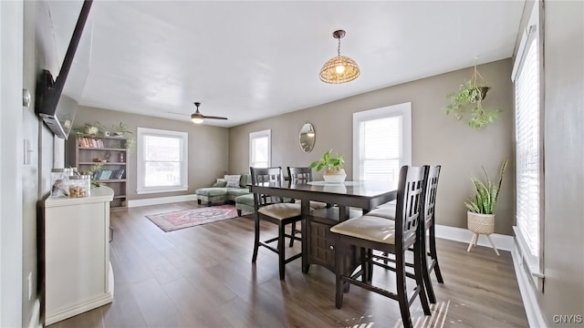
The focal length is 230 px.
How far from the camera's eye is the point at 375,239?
1549 millimetres

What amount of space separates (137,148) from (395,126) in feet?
20.2

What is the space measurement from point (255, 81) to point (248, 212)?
2.61 metres

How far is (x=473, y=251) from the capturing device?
2809 millimetres

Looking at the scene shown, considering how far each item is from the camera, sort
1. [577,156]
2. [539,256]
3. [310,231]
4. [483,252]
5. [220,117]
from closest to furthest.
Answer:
[577,156], [539,256], [310,231], [483,252], [220,117]

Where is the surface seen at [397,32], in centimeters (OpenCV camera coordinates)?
(107, -134, 233)

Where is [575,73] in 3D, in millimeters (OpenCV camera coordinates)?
(1160, -372, 943)

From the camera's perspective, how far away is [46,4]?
1652mm

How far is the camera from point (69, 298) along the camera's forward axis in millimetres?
1639

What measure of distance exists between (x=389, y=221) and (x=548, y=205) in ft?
2.82

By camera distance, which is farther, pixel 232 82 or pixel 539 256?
pixel 232 82

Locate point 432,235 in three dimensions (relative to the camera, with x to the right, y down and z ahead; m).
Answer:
(1.26, 0.64, 2.07)

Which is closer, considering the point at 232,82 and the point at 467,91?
the point at 467,91

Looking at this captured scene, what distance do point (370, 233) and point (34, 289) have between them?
7.31ft

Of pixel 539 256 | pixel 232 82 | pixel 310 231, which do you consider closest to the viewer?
pixel 539 256

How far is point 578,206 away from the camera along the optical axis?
0.92 m

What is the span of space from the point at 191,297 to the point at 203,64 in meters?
2.73

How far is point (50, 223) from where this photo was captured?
1.57 m

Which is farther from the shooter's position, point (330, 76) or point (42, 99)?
point (330, 76)

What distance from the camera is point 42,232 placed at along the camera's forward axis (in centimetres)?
159

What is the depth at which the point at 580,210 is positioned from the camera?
90cm

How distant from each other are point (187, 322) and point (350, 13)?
2749mm

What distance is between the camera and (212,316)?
5.33ft
